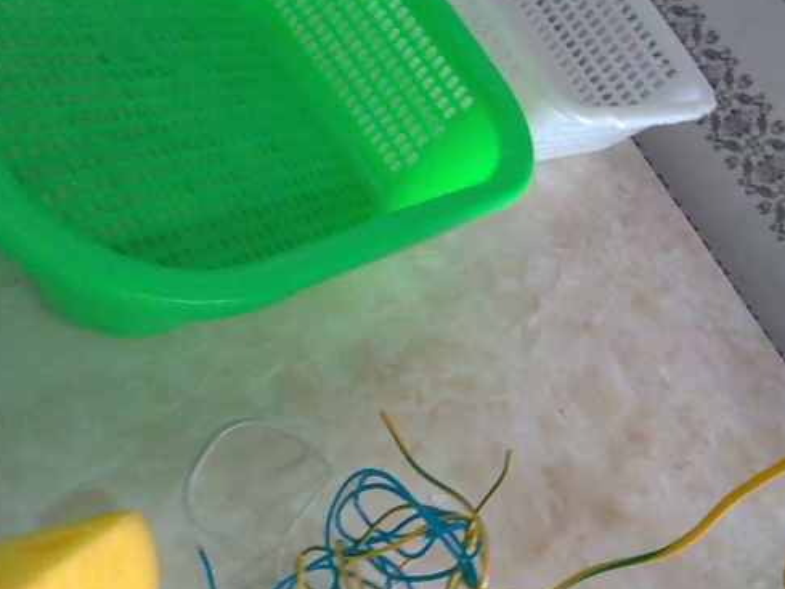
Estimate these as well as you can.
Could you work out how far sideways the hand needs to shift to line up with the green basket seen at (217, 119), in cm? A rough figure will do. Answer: 14 centimeters left
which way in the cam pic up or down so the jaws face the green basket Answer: up
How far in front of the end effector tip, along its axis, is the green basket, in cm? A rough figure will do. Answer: 28 centimeters
